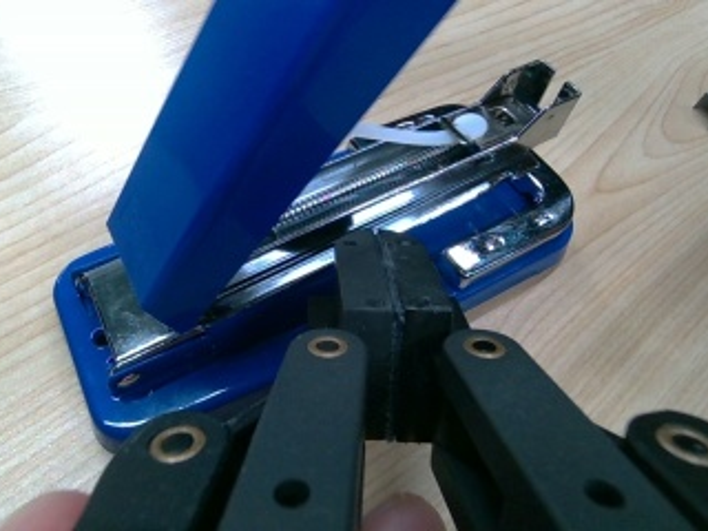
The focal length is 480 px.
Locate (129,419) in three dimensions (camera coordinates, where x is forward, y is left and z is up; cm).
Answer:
(9.1, 4.4, -3.0)

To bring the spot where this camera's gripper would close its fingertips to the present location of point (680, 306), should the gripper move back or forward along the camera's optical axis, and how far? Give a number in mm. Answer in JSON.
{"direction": "forward", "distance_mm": 26}

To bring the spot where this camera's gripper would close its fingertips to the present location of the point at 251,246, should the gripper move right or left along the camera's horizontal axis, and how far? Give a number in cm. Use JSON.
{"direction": "left", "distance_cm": 2.1}

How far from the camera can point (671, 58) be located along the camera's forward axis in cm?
21.3

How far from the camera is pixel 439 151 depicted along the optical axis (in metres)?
0.124

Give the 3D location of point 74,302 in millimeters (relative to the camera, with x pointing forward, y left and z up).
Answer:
(104, 63, -8)

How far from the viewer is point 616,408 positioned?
118 mm

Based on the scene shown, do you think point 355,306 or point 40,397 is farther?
point 40,397

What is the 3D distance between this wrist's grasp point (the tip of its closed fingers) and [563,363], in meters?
0.055

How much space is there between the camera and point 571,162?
0.547 ft

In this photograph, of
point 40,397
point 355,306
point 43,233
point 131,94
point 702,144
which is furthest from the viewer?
point 702,144

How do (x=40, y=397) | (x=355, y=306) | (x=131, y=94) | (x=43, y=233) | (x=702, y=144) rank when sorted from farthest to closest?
(x=702, y=144) → (x=131, y=94) → (x=43, y=233) → (x=40, y=397) → (x=355, y=306)

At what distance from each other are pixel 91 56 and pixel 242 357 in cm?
13.7

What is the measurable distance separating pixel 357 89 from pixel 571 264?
102 millimetres

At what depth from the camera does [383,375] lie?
0.229ft

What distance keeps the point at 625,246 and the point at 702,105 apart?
9.1cm

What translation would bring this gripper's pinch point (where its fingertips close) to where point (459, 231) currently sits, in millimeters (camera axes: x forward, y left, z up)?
(11, -23, 11)

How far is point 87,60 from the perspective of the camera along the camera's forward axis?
0.167m

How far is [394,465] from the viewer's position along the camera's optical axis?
4.04 inches

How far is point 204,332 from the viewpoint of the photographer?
0.310 ft

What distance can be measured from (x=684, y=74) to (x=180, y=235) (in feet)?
0.736

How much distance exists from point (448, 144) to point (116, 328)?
0.089m

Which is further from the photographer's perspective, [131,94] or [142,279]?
[131,94]

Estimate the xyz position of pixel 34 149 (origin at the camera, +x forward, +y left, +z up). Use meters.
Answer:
(0.141, 0.098, 0.036)

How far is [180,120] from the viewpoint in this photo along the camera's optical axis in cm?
7.4

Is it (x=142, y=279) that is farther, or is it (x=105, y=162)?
(x=105, y=162)

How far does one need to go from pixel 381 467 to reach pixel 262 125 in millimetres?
75
